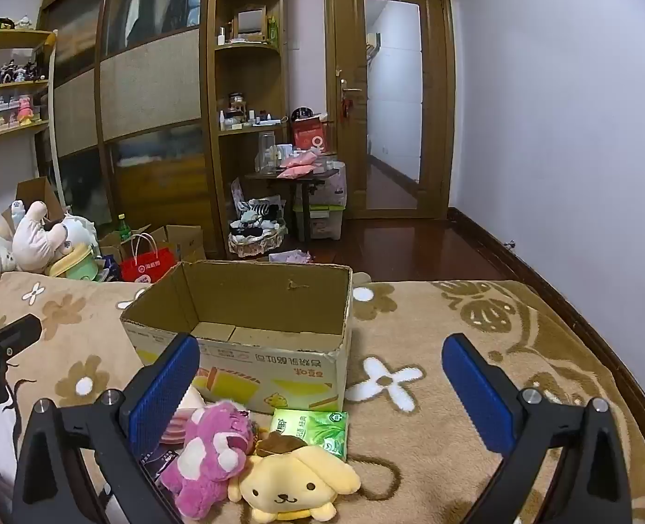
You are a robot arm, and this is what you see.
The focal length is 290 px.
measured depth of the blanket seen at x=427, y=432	0.25 meters
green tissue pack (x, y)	x=313, y=430
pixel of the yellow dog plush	x=290, y=479
